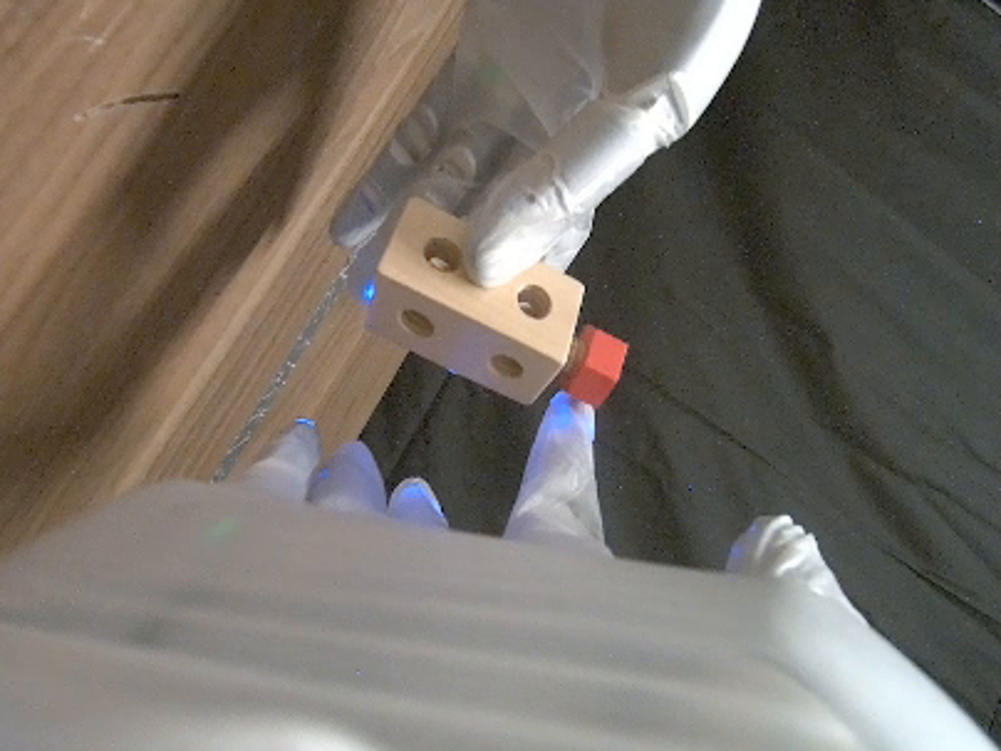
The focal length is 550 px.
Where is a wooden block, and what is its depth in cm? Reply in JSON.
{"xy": [494, 330], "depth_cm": 16.5}
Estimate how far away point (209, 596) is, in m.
0.066
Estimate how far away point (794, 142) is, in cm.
76.1
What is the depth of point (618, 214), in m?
0.717
